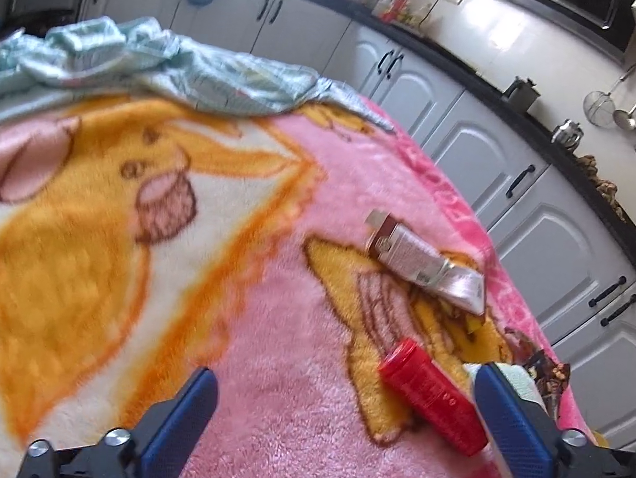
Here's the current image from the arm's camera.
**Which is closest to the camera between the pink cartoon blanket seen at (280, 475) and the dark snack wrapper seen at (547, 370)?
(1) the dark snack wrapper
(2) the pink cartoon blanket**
(2)

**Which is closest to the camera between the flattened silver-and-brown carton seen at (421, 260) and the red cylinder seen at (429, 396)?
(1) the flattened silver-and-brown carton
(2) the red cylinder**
(2)

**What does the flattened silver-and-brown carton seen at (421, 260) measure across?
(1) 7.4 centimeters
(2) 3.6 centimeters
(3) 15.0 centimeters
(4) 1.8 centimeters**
(2)

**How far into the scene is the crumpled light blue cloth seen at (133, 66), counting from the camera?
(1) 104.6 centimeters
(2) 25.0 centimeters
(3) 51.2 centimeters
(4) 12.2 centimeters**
(2)

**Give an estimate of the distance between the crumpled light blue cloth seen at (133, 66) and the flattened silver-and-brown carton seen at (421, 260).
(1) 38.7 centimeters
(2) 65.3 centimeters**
(1)

